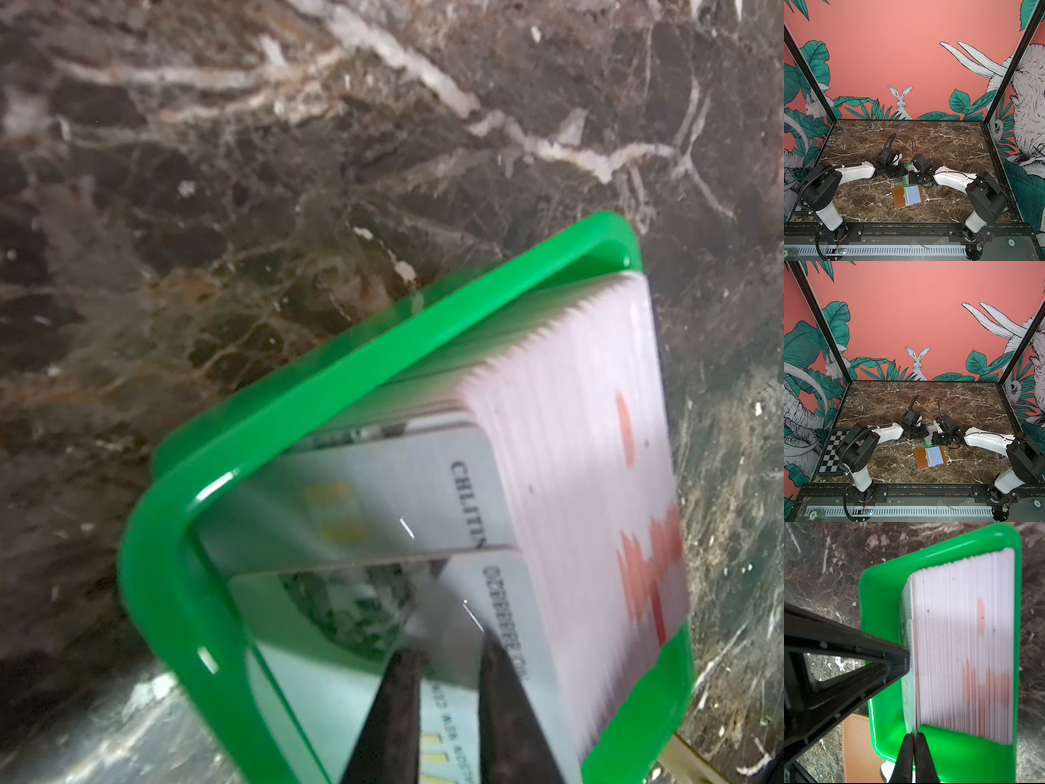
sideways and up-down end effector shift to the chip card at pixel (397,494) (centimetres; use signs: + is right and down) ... [-0.6, -3.5]
